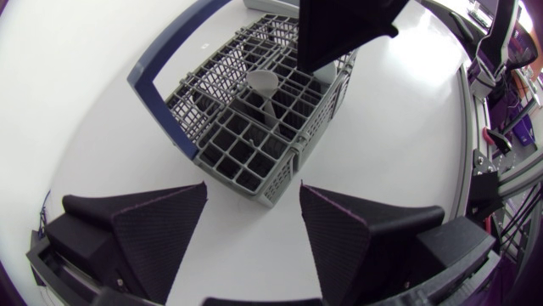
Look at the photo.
Q: Relative to the camera, is the surface at (241, 223) nearer than the surface at (379, 208)? Answer in JSON.
A: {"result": false}
Q: distance from camera to the surface at (329, 144) in centimeters? Answer in JSON.
A: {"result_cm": 27.0}
Q: Compute the norm of the vector from the surface at (329, 144) to the surface at (317, 190). Report lengths in centimeters. Answer in JSON.
A: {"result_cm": 20.0}
Q: What depth does the camera see the surface at (317, 190) at in centimeters? Answer in JSON.
A: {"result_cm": 8.4}
Q: For this image, determine the depth of the surface at (263, 127). Report lengths in centimeters. Answer in JSON.
A: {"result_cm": 15.7}
Q: From where this photo was taken, how far away is the surface at (172, 37) in centimeters? Answer in JSON.
A: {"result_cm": 8.6}
Q: How far back from the lens is the surface at (387, 82) in centimeters? Answer in JSON.
A: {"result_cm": 30.4}
Q: Next, the distance between the surface at (172, 37) and the surface at (241, 223). Report lengths in centimeters. Answer in JSON.
A: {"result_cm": 22.9}
